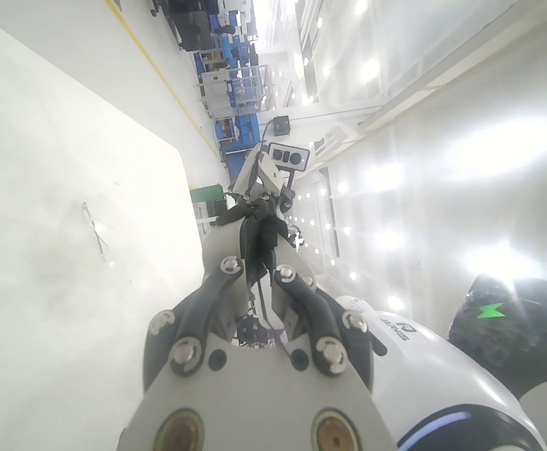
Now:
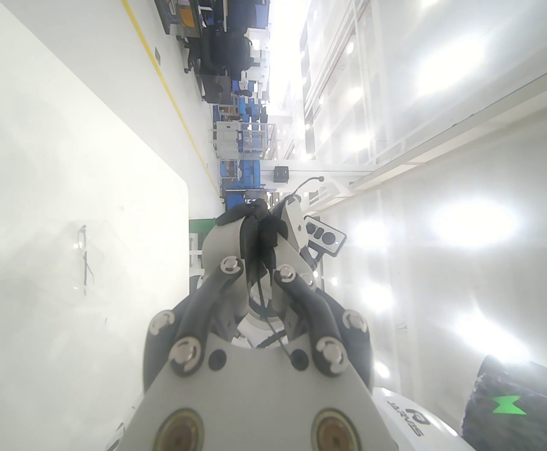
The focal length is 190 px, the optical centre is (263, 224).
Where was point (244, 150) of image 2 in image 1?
[238, 104]
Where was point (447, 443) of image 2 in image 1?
[429, 343]
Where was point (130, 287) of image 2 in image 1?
[144, 253]
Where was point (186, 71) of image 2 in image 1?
[154, 13]
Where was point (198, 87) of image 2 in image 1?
[172, 32]
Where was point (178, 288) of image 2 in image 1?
[191, 254]
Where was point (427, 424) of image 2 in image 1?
[413, 331]
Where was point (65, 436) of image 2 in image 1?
[120, 361]
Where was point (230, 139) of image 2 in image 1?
[220, 93]
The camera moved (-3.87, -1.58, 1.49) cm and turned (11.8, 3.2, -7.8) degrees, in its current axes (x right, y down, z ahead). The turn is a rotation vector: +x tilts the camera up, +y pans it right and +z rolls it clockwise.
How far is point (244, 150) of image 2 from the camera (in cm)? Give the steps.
In image 1: (238, 104)
Lens distortion: small
Corrected for the turn = (238, 104) rotated by (-11.8, -3.2, 7.8) degrees = (243, 150)
Parallax in x = 243 − 244 = -1 px, too small to triangulate
Depth by eye ≈ 518.0 cm
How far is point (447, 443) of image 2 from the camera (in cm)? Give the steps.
In image 1: (429, 343)
Lens distortion: small
Corrected for the turn = (429, 343) rotated by (-11.8, -3.2, 7.8) degrees = (417, 424)
Parallax in x = 417 − 447 = -30 px
Pixels from centre = 417 − 263 = 154 px
Depth = (focal length × move right − pixels from centre × move ahead) ÷ parallax = (190 × (-3.87) − 154 × 1.49) ÷ (-30) = (-735.3 − 229.46) ÷ (-30) = -964.76 ÷ (-30) = 32.2 cm
